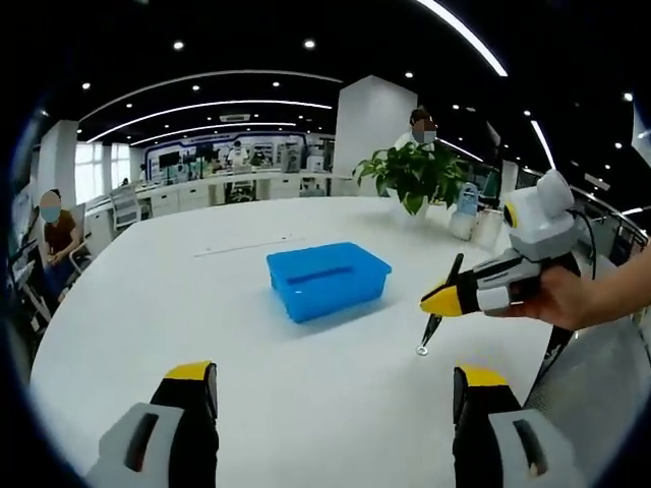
Q: I want to know how far pixel (231, 253) is from the camera. I need it in millimetres.
A: about 451 mm
Q: Checking: how far is pixel (376, 268) from my camera right now, in millimetres?
A: about 353 mm
Q: how far away is pixel (347, 163) from the camera in this shot
I need it in millimetres.
A: about 3065 mm
Q: So how far is pixel (347, 163) from pixel (496, 217), in millimetres?
A: about 2895 mm
Q: Camera distance of pixel (496, 217), in millimetres?
A: about 547 mm
Q: Is pixel (398, 298) at less than 200 mm from the camera? True or false?
A: false
